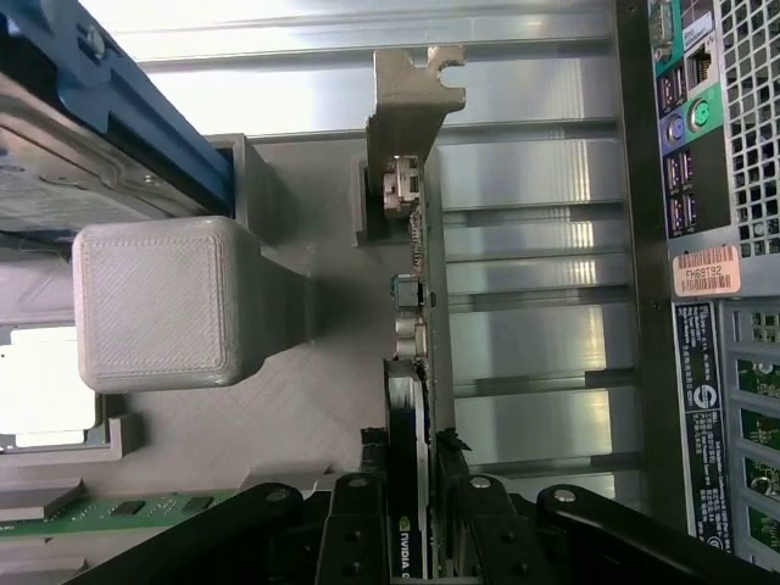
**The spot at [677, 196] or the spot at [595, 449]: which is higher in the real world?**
The one that's higher is the spot at [677, 196].

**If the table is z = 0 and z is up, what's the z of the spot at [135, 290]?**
The spot at [135, 290] is 14.3cm above the table.

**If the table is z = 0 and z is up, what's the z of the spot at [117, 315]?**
Relative to the table, the height of the spot at [117, 315] is 14.2cm.

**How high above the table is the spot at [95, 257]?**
Measured up from the table, the spot at [95, 257] is at 14.2cm.

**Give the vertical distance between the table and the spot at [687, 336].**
The spot at [687, 336] is 2.0cm above the table.

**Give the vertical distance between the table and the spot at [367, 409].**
Relative to the table, the height of the spot at [367, 409] is 0.0cm.

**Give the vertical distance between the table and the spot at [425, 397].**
The spot at [425, 397] is 8.1cm above the table.

